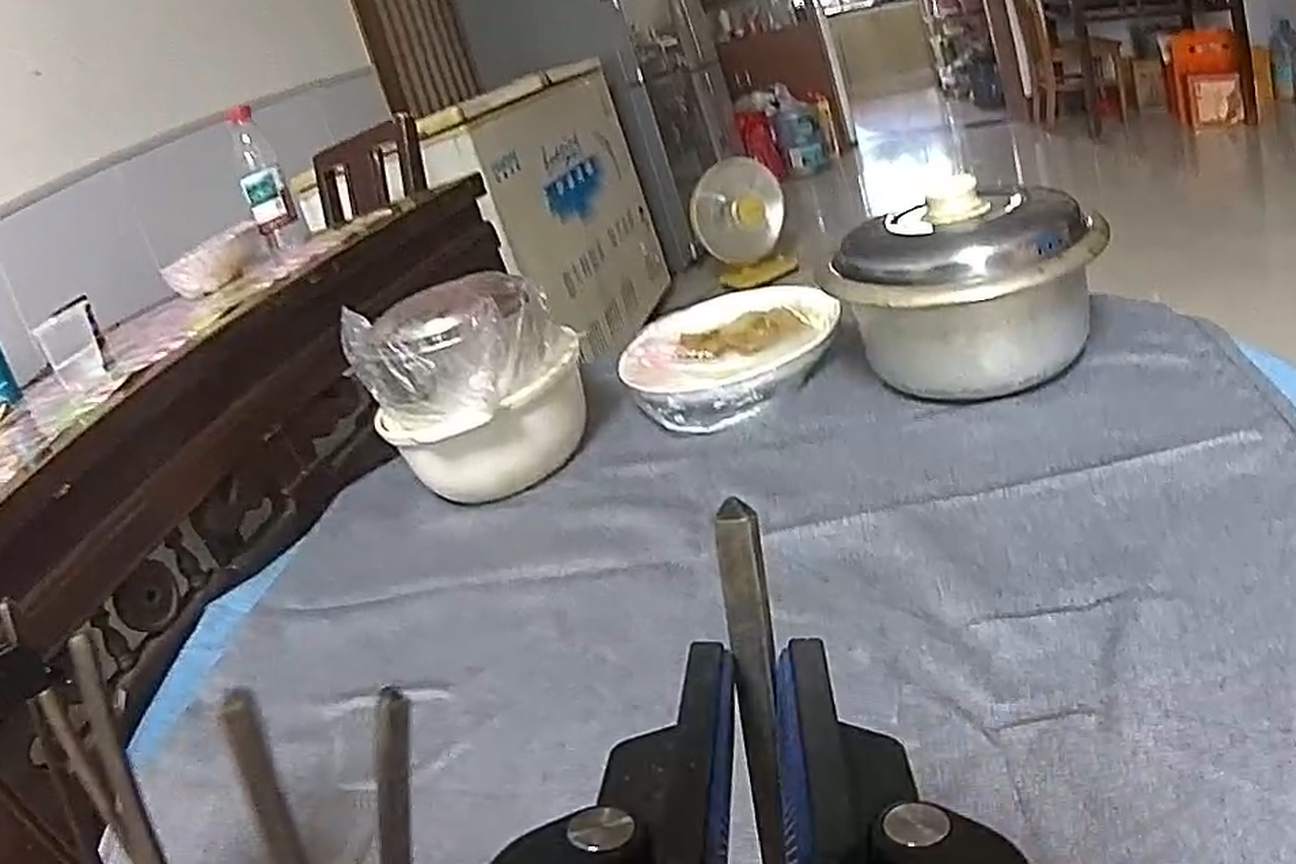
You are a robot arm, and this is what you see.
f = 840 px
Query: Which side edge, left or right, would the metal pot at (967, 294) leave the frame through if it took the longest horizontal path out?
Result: left
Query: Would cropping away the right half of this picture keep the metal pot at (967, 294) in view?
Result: no
